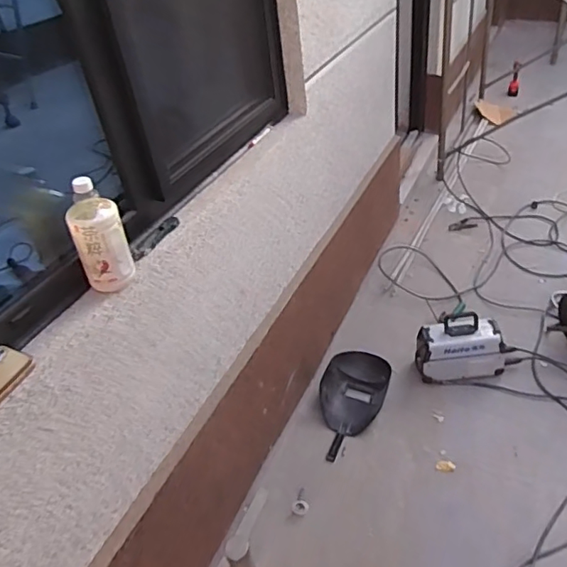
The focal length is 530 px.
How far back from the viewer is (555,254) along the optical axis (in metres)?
2.414

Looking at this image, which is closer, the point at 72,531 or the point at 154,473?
the point at 72,531

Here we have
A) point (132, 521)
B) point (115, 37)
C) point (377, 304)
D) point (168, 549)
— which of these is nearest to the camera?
point (115, 37)

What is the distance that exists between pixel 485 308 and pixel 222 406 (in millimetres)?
1282

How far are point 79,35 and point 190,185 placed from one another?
41.7 centimetres

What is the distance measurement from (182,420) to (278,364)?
452 millimetres

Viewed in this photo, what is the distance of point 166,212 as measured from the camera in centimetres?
121.7

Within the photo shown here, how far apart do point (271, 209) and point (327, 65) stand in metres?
0.538

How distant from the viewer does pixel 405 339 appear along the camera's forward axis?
2.121 metres

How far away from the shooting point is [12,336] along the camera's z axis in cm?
97.7

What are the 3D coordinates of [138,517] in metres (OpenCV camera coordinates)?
(-0.314, 0.513, 1.233)

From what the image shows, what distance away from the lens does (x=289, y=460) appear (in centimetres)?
182.8

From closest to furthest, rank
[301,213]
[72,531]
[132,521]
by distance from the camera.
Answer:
1. [72,531]
2. [132,521]
3. [301,213]

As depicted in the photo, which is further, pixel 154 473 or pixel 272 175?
pixel 272 175

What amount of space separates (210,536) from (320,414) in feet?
1.789

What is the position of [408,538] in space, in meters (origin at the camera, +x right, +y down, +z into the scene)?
(0.381, 0.768, 1.625)

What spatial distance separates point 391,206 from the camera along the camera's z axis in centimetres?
260.4

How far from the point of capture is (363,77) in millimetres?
1947

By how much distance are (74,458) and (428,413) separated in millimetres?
1256

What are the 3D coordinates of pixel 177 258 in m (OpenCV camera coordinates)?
(-0.233, -0.059, 1.200)

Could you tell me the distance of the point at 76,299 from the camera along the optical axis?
3.493 feet

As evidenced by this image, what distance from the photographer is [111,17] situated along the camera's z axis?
960 millimetres

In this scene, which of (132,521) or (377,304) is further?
(377,304)
